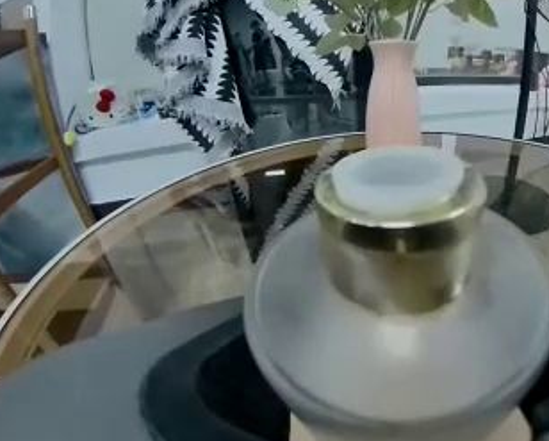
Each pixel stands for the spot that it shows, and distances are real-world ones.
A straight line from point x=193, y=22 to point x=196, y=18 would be 10 mm long.
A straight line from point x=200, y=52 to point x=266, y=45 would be 128 mm long.
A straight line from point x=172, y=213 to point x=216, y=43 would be 378 mm long.
